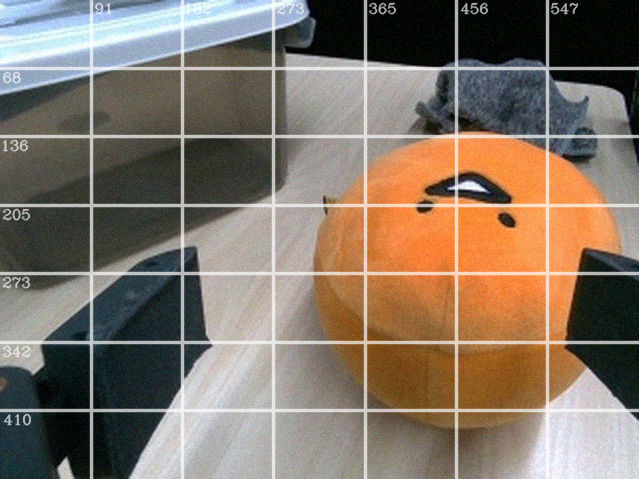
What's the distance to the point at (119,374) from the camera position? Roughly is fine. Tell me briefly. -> Its depth is about 7 cm.
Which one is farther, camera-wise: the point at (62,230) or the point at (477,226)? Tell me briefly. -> The point at (62,230) is more distant.
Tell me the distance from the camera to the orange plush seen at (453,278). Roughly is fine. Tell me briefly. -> Roughly 13 cm from the viewpoint.
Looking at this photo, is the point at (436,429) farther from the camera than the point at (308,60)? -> no
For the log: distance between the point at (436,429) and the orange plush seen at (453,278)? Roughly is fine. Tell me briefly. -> I get 9 cm.
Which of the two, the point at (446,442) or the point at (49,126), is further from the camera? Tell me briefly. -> The point at (49,126) is more distant.
